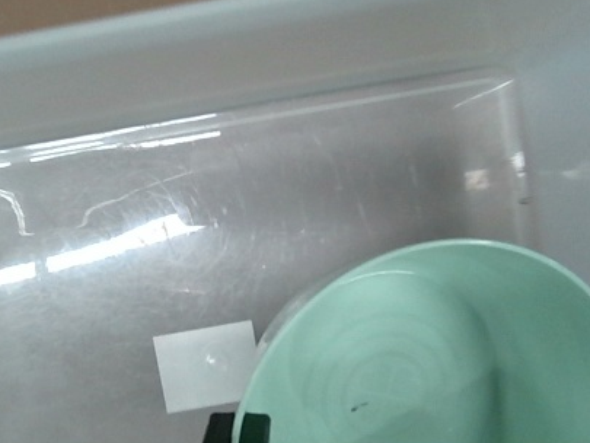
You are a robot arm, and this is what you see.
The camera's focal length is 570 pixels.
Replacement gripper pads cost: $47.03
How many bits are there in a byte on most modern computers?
Eight bits
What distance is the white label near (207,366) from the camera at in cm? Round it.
25
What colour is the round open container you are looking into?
Light green
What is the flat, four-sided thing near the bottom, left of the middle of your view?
A white paper label
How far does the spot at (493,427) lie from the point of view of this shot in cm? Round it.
20
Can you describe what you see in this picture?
A light green, round, open container sits beside a flat white piece of paper in a shiny, scratched plastic bin, with dark gripper tips at the bottom edge.
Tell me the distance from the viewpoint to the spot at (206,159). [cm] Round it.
25
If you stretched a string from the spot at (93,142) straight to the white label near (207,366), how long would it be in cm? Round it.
11
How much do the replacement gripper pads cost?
The replacement gripper pads cost $47.03.
